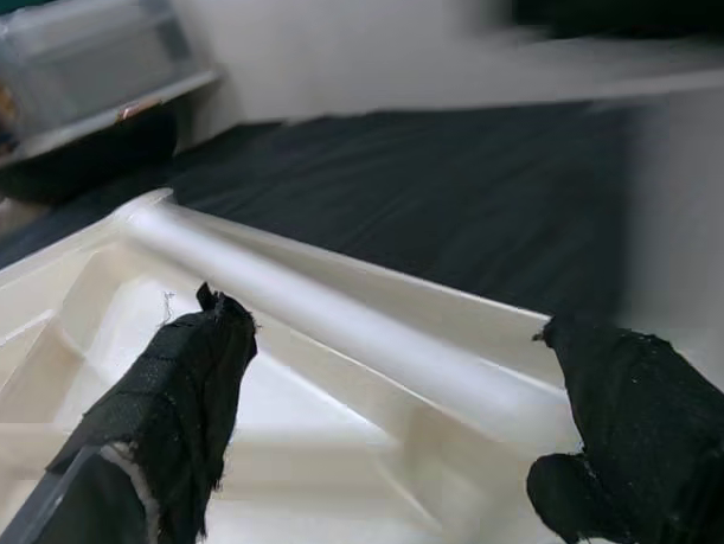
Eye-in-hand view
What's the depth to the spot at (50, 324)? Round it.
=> 11 inches
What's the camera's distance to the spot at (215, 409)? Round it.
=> 3 inches
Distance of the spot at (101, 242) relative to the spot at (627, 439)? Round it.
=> 14 inches
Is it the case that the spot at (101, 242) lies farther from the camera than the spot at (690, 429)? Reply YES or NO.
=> YES
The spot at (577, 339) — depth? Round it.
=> 3 inches
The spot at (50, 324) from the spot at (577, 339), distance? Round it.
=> 12 inches
